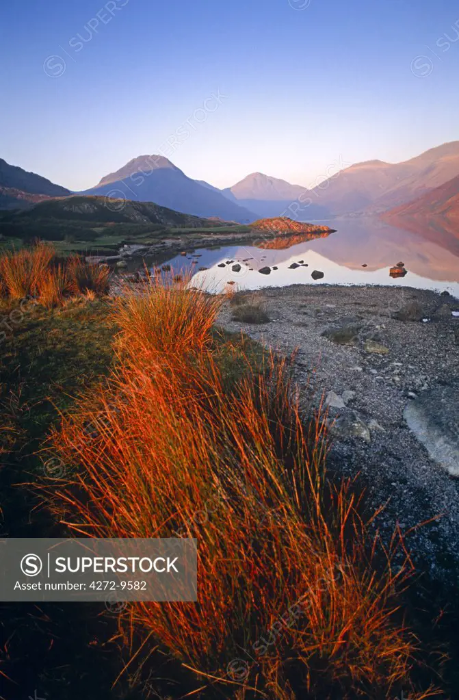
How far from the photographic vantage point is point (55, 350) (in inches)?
210

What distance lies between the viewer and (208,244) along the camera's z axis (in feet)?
135

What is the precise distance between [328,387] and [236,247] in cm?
3682

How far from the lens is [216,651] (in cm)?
195

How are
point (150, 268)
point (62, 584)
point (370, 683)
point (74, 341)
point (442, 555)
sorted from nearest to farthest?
point (370, 683) < point (62, 584) < point (442, 555) < point (74, 341) < point (150, 268)

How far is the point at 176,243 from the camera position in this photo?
38.0 metres

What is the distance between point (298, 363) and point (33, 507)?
5148mm

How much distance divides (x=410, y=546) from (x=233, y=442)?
6.47 ft

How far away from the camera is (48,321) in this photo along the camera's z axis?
6535 millimetres

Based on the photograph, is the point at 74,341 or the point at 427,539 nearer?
the point at 427,539

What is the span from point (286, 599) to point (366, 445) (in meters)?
2.78

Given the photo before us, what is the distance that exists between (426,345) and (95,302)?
8059 mm

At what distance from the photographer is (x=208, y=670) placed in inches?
76.3

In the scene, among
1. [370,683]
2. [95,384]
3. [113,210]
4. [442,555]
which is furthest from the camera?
[113,210]

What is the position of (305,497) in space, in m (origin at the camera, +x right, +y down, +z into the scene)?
(0.62, 1.21, 2.74)

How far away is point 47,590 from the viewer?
230 cm

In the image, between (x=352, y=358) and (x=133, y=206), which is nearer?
(x=352, y=358)

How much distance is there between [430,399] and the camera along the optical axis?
16.8 ft

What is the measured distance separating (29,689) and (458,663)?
2.65 m

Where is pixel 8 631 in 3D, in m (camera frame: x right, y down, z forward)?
(-1.36, 1.73, 2.06)

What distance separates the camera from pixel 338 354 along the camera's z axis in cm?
752

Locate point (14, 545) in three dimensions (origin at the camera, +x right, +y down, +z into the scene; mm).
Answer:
(-1568, 1419, 2434)

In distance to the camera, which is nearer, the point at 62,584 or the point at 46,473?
the point at 62,584
